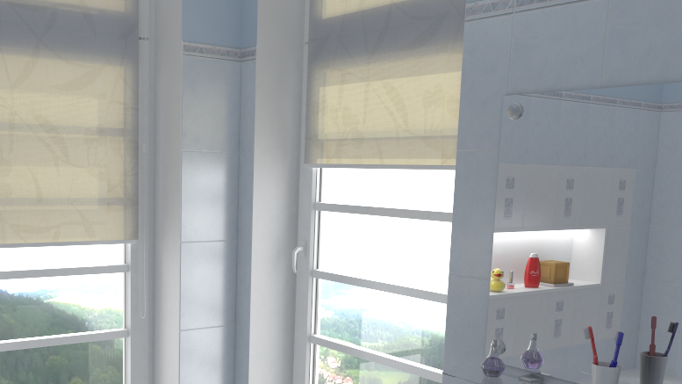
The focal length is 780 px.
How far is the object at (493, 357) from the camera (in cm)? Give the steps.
Edge pixels: (503, 341), (487, 376)
Actual size ≈ 9.5 cm
Apparent size = sqrt((503 - 487)^2 + (376 - 341)^2) = 38 px
Depth = focal length * actual size / apparent size = 780 * 9.5 / 38 = 195.0 cm
